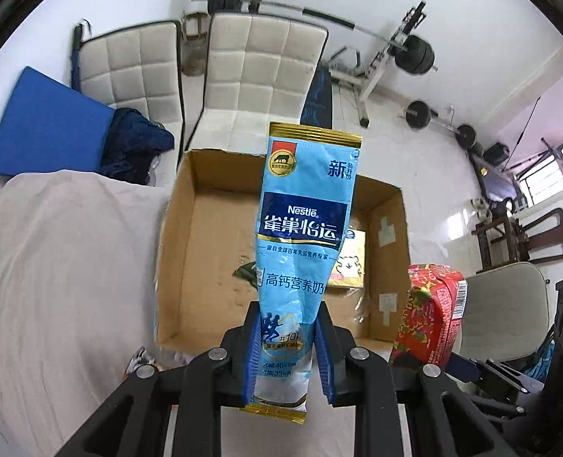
Measured from the camera, the farther of the surface at (185,249) and the surface at (162,128) is the surface at (162,128).
The picture puts the surface at (402,130) at a depth of 162.2 centimeters.
From the surface at (358,284) to the surface at (185,249) it is 24.7 centimeters.
